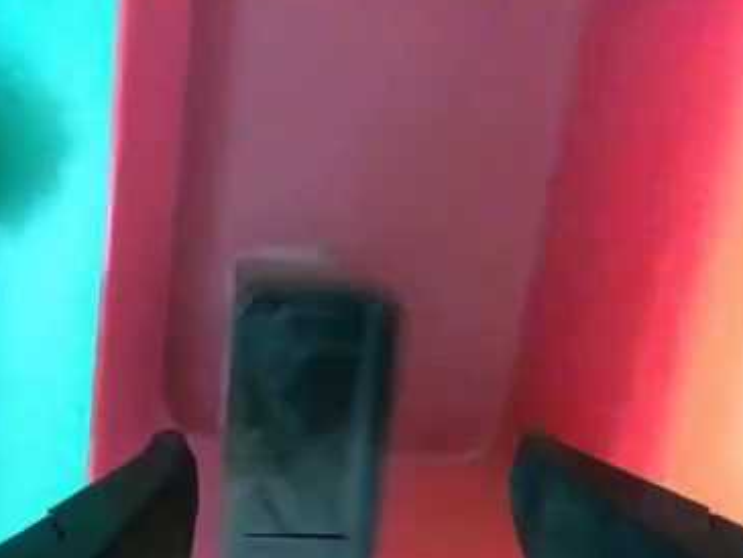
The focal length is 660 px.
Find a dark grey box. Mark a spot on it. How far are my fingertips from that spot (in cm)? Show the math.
Where the fingertips would meet: pixel (352, 465), depth: about 11.0 cm
Dark grey box: pixel (306, 436), depth: about 12.5 cm
Ahead = object depth - fingertip depth = 12.5 - 11.0 = 1.5 cm
Right of the fingertips: about -0.7 cm
Down from the fingertips: about -0.3 cm
Straight-line distance = sqrt(ahead^2 + right^2 + down^2) = sqrt(1.5^2 + (-0.7)^2 + (-0.3)^2) = 1.7 cm
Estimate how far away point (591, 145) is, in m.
0.18
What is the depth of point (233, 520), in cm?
12.7
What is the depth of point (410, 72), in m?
0.19
